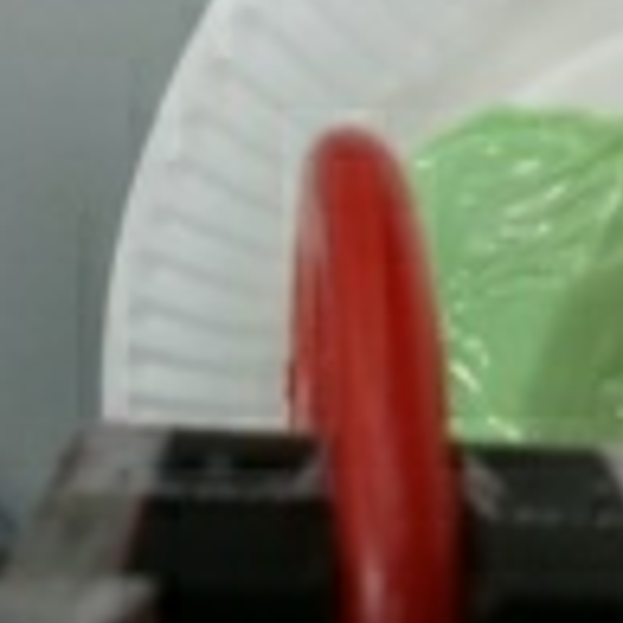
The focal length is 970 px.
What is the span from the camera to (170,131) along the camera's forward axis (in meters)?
0.171

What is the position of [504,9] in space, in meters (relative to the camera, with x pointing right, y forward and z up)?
(0.028, 0.145, 0.044)

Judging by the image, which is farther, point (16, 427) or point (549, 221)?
point (16, 427)

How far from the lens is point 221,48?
0.163m

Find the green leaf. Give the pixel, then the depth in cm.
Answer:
(568, 279), 12.9 cm

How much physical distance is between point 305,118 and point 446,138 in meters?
0.031

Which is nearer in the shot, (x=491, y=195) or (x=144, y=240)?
(x=491, y=195)

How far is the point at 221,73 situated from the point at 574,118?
6.2cm

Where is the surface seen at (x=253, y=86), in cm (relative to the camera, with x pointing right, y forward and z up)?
(-0.9, 16.3, 3.7)

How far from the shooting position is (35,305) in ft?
0.744

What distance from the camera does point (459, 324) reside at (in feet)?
0.461

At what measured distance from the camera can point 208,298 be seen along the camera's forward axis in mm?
175

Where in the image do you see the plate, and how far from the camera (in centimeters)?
[202, 279], 17.4 centimeters

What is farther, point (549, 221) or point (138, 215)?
point (138, 215)

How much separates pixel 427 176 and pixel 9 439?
0.448ft

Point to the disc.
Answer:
(375, 439)

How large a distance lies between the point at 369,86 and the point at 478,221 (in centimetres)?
3.3

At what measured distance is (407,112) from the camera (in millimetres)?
157

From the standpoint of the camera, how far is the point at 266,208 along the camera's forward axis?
0.552ft

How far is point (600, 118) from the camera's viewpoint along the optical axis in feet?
0.414
